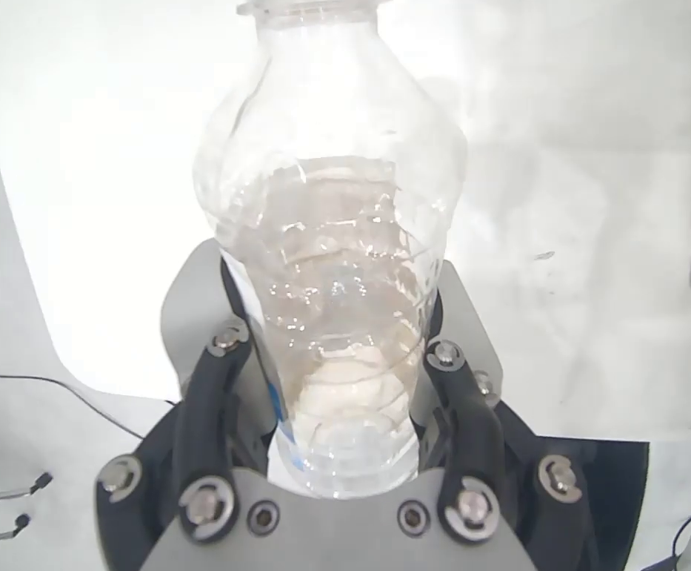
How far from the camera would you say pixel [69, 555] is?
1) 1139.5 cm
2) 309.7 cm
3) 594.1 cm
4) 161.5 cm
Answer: 4) 161.5 cm
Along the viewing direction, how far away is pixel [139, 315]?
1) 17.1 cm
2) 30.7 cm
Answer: 2) 30.7 cm
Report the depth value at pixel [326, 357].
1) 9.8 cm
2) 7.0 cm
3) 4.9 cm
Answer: 1) 9.8 cm
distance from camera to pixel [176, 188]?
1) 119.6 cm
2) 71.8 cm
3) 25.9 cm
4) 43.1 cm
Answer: 3) 25.9 cm
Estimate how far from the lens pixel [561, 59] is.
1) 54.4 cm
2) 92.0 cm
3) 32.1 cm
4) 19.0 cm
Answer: 4) 19.0 cm
